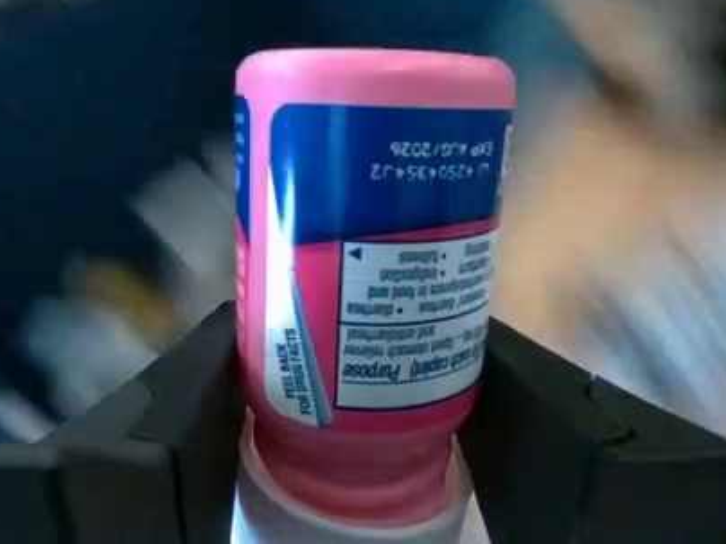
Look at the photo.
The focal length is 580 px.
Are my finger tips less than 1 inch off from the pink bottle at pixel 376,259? No.
